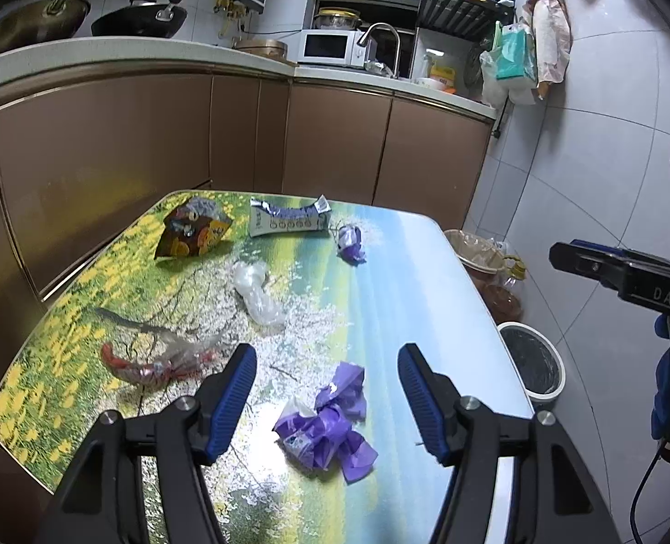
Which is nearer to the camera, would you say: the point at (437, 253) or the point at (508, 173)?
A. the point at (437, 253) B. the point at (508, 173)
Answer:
A.
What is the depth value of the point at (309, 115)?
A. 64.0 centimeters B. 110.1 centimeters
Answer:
B.
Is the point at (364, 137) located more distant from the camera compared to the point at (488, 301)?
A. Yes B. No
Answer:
A.
